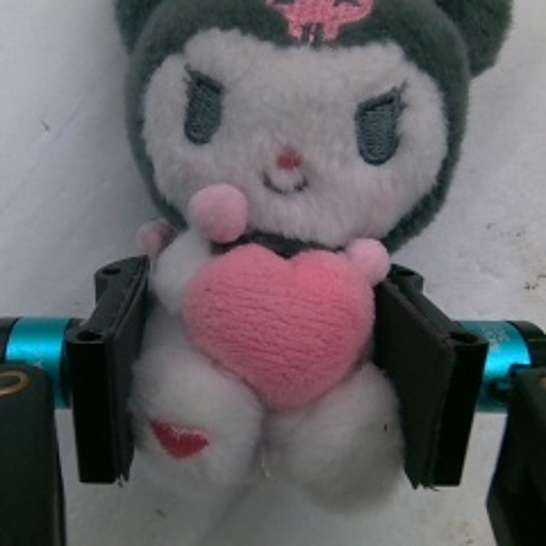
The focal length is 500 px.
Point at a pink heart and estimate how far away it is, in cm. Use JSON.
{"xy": [276, 312], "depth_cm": 6.9}
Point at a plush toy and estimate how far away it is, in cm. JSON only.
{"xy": [296, 96], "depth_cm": 7.9}
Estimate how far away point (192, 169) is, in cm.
7.3
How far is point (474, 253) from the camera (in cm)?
13.0
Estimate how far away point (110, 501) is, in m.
0.121
